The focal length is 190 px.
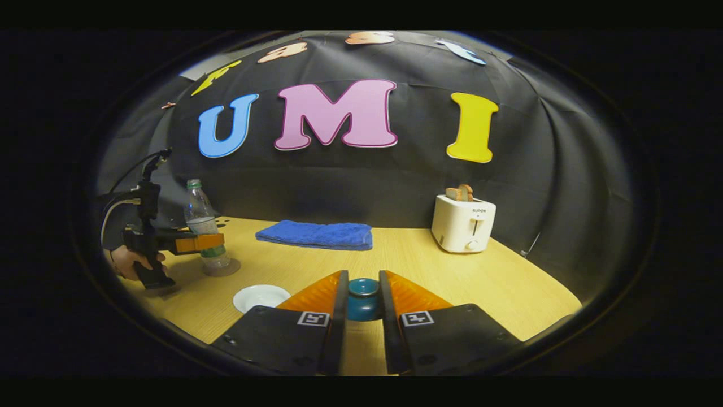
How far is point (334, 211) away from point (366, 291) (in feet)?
1.676

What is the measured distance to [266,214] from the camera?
0.637 m

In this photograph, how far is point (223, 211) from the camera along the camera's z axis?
64.7 cm

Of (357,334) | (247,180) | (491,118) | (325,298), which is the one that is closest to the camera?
(325,298)

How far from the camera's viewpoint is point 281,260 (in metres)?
0.378

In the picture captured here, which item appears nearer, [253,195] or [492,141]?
[492,141]

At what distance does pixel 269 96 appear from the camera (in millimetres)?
473

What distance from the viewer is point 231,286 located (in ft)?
0.796

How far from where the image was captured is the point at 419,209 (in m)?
0.594

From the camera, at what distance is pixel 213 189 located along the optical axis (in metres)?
0.595

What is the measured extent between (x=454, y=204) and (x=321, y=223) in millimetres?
446

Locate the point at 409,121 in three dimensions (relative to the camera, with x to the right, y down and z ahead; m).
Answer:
(0.144, -0.304, 0.488)

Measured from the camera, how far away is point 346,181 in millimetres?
574

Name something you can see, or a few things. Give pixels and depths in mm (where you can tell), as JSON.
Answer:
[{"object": "towel", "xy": [315, 234], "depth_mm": 512}, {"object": "bottle", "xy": [204, 229]}, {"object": "teal lid", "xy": [362, 298], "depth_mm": 112}]

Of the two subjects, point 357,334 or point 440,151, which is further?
point 440,151

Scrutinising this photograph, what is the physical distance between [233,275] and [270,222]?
1.254 ft

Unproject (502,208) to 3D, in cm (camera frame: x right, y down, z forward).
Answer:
(52.8, 0.3, 53.0)

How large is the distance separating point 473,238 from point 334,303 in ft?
1.349
